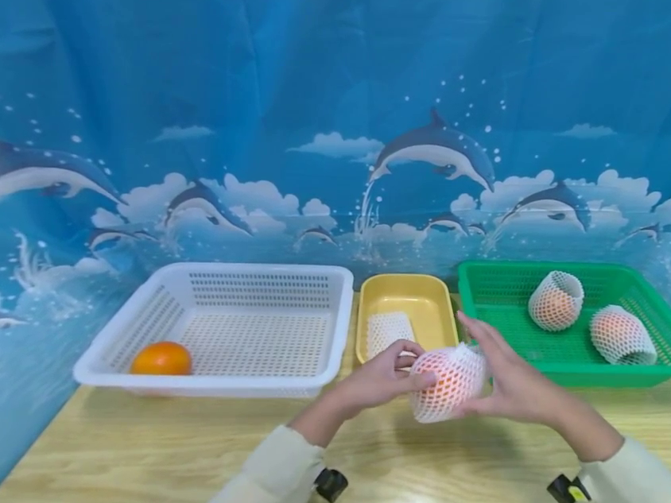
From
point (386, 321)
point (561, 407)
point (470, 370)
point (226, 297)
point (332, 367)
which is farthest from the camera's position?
point (226, 297)

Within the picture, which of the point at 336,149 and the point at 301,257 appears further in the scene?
the point at 301,257

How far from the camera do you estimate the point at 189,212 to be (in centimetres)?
70.0

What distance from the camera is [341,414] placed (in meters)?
0.418

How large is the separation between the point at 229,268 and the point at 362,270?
0.808ft

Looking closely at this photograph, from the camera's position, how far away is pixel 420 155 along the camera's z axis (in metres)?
0.548

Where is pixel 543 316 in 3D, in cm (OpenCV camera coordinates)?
(38.0, 13.2, 64.0)

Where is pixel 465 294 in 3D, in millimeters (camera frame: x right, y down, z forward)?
(223, 83, 623)

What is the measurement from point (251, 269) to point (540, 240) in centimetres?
53.9

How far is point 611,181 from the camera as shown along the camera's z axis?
53.9cm

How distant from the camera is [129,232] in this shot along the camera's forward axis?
705 millimetres

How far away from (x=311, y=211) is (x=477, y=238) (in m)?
0.299

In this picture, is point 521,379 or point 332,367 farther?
point 332,367

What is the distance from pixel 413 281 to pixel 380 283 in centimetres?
6.4

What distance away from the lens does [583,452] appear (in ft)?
1.101

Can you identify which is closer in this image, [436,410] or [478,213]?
[436,410]

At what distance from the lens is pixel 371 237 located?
0.669 metres

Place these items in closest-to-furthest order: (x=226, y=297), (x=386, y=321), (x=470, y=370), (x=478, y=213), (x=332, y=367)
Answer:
(x=470, y=370)
(x=332, y=367)
(x=478, y=213)
(x=386, y=321)
(x=226, y=297)

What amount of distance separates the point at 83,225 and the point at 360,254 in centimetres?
44.4

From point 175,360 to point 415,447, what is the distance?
38.8 centimetres

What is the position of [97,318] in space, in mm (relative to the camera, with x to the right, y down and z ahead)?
(-391, 124, 712)

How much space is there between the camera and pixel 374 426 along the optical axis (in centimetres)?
55.6

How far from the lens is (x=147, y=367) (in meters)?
0.607
